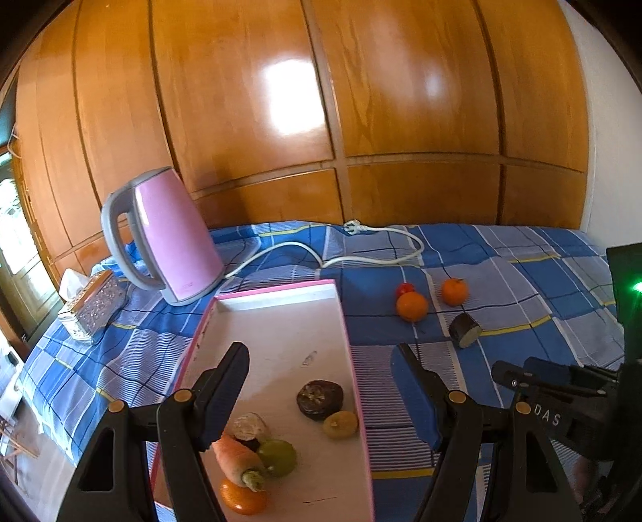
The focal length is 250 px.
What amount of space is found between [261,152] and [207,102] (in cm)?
17.8

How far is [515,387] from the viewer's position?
11.6cm

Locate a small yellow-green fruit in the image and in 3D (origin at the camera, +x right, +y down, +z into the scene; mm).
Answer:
(340, 424), at (17, 115, 173)

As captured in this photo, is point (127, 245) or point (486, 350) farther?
point (127, 245)

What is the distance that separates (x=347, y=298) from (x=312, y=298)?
4.8 cm

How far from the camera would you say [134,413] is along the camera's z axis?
0.204 ft

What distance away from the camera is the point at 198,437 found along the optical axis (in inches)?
2.29

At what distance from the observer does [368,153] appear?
1.430 ft

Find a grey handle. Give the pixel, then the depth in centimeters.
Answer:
[115, 231], 26.2 centimeters

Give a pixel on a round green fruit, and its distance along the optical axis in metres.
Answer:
[277, 458], 0.148 metres

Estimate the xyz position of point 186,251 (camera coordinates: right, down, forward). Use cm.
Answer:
(-21.9, -4.7, 36.5)

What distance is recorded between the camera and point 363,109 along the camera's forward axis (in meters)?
0.384

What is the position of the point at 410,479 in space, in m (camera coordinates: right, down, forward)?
(0.072, 0.157, 0.137)

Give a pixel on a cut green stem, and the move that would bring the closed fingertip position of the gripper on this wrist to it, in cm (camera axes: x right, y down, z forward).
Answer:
[253, 480], offset (-4.2, 9.4, -1.4)

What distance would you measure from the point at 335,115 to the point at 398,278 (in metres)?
0.330

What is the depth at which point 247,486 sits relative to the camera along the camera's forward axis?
0.114m

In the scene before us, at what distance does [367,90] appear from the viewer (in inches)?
14.16

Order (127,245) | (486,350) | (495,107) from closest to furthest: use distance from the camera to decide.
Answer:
(486,350)
(495,107)
(127,245)

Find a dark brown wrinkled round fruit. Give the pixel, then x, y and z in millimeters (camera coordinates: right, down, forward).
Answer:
(319, 398), at (0, 103, 196)

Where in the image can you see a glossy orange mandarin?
[242, 498]

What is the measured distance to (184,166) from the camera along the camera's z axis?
0.474 metres

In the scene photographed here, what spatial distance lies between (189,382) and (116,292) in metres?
0.391
